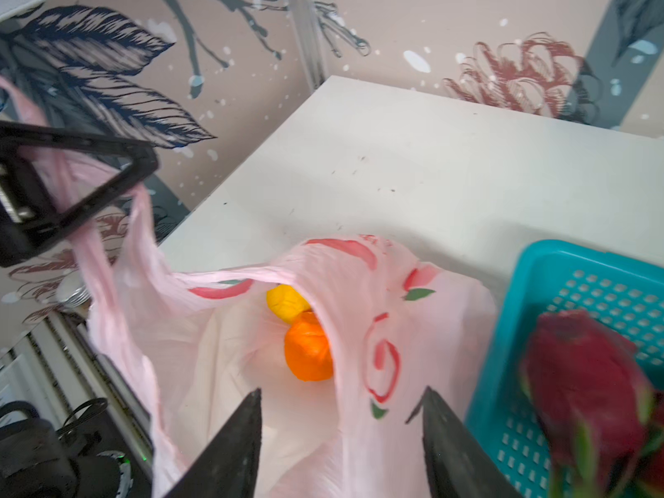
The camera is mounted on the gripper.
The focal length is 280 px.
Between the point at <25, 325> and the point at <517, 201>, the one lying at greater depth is the point at <25, 325>.
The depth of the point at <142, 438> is 14.2 inches.
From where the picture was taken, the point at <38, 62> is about 15.0 inches away.
